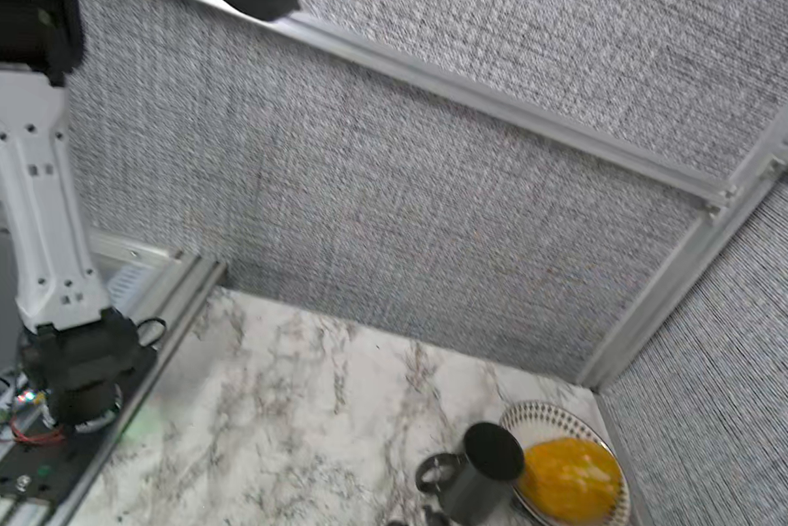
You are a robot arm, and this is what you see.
What would you say the width of the black mug is? -> Approximately 79mm.
How big is the black mug along its longest side? -> Approximately 119mm.
Checking: how far is the patterned plate from my camera right now? -> Approximately 694mm.
